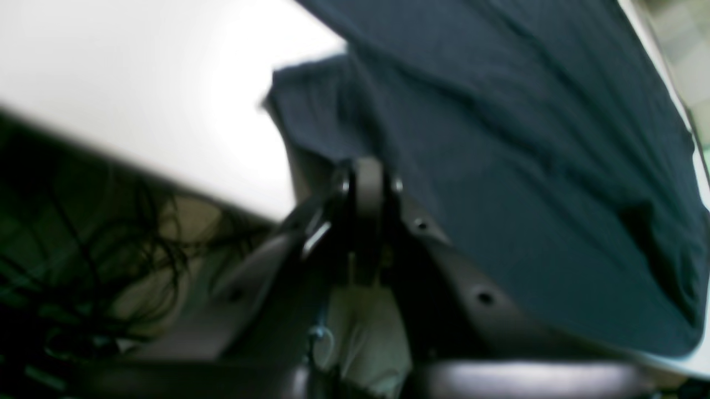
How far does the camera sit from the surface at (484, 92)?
Approximately 257 millimeters.
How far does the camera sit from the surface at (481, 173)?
Approximately 222 millimeters.
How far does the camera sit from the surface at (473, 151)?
Approximately 227 millimeters.
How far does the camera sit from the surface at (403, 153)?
Approximately 190 millimeters.
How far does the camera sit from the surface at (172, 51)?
Approximately 140 millimeters.
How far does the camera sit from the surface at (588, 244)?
Approximately 262 millimeters.
